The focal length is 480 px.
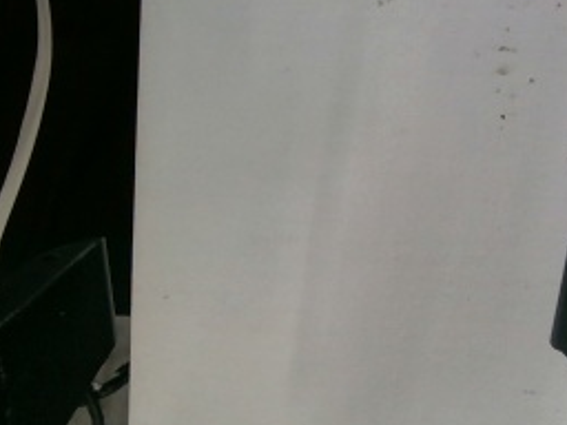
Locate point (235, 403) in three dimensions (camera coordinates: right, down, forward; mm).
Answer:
(-27, 109, 270)

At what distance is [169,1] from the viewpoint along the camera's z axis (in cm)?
24.7

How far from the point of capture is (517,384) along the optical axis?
0.256m

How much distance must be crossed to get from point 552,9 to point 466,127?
2.66 inches

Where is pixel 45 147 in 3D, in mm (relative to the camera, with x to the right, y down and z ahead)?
(-156, -43, 317)

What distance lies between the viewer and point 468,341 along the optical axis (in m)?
0.255

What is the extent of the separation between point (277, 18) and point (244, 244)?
11.7 cm

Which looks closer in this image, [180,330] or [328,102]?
[328,102]

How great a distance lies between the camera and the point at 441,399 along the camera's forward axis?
0.260 m

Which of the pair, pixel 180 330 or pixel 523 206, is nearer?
pixel 523 206

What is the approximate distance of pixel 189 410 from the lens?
27.2 cm

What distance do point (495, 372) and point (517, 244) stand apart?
0.071 metres

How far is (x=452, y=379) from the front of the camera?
258 mm

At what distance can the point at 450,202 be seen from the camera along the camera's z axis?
0.813ft

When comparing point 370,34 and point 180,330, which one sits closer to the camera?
point 370,34

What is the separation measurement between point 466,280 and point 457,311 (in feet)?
0.057

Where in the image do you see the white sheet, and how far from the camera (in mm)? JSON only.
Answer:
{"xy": [373, 187], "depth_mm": 250}

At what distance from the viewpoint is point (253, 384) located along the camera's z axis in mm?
267
